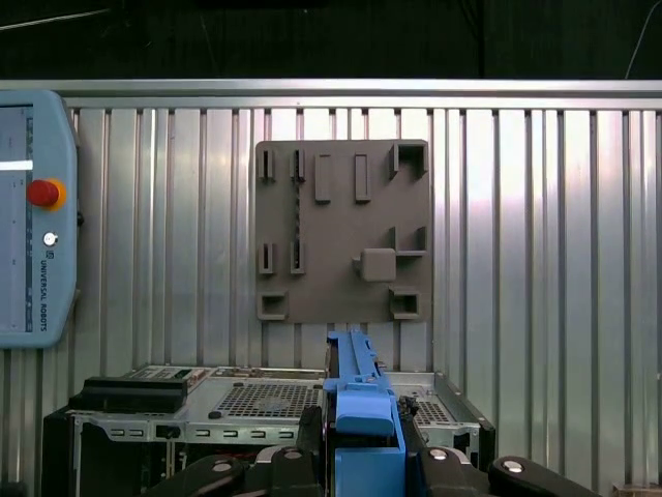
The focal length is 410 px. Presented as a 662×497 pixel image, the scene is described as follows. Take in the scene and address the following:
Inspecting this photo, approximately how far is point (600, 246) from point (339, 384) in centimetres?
46.5

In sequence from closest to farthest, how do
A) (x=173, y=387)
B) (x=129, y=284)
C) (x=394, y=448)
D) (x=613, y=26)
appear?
(x=394, y=448), (x=173, y=387), (x=129, y=284), (x=613, y=26)

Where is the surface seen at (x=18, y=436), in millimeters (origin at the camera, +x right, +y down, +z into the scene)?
(-381, 223, 494)

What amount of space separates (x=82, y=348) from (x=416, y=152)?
46.1cm

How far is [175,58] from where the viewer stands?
1.305 meters

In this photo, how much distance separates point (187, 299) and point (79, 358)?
0.151m

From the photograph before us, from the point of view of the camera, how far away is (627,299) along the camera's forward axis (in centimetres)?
48.9

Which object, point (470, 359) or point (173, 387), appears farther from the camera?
point (470, 359)

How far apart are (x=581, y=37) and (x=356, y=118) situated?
119.6 cm

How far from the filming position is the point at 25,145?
0.458 metres

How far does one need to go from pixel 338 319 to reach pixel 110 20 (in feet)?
4.422

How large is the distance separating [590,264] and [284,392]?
38.7 centimetres

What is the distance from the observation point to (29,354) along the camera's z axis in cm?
49.4

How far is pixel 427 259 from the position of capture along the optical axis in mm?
485

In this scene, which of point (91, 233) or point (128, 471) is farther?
point (91, 233)

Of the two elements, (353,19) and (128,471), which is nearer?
(128,471)

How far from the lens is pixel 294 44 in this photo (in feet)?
4.234

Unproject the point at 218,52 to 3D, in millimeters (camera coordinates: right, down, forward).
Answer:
(-357, -641, 1301)

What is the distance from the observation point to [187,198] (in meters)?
0.493

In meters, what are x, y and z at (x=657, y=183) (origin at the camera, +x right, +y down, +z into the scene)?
(0.395, -0.083, 0.489)

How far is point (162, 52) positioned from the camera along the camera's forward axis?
130.6 centimetres

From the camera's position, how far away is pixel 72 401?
1.119ft

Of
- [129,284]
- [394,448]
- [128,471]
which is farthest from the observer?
[129,284]
